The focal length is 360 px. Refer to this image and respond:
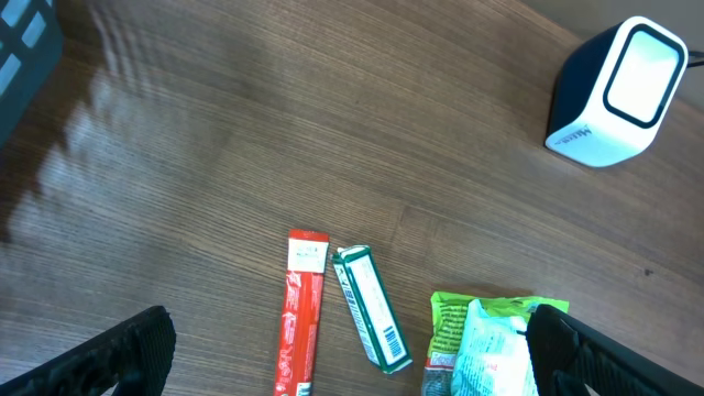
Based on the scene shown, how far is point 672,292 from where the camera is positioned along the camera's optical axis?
0.415 meters

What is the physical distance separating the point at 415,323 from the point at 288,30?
0.287 meters

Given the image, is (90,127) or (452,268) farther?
(452,268)

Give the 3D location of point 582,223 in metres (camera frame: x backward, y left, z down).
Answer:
(-0.389, -0.252, 0.027)

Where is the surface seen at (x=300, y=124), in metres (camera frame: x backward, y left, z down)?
(-0.312, 0.046, -0.065)

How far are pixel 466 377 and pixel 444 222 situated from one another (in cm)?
13.3

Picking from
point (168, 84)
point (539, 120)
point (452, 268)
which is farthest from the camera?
point (539, 120)

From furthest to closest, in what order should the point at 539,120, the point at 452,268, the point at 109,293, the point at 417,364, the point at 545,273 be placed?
1. the point at 539,120
2. the point at 545,273
3. the point at 452,268
4. the point at 417,364
5. the point at 109,293

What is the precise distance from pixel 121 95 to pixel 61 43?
52 millimetres

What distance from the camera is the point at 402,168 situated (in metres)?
0.335

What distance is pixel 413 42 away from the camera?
360mm

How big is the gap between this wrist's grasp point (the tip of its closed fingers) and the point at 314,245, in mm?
197

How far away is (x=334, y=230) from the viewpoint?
0.307 meters

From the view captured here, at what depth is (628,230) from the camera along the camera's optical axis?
0.408 meters

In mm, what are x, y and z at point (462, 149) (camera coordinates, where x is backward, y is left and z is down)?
(-358, -110, -50)

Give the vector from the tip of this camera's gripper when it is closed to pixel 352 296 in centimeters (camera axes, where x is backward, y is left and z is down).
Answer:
(-18.1, -0.1, 4.2)

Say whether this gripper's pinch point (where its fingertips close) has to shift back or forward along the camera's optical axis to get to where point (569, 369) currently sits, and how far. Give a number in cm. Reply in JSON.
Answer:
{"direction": "back", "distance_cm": 1.7}

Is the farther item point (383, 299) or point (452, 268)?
point (452, 268)

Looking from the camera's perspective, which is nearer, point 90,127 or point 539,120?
point 90,127

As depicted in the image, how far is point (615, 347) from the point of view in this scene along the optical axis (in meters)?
0.070

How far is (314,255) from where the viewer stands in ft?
0.948

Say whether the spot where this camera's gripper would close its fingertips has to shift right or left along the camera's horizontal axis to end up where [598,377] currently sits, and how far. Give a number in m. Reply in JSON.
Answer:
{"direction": "right", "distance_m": 0.049}

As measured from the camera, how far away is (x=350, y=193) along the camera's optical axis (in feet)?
1.036

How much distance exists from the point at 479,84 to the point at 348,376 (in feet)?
1.025

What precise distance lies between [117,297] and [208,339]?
71mm

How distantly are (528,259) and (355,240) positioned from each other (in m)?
0.185

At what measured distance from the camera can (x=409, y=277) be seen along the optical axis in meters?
0.321
